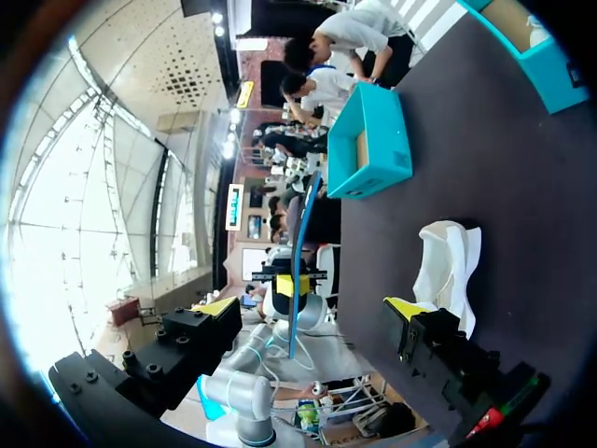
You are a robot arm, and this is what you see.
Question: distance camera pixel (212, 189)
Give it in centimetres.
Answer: 671 cm

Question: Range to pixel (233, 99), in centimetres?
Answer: 516 cm

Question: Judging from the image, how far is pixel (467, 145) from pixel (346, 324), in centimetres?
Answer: 88 cm

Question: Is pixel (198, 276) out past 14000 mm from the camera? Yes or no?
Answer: no

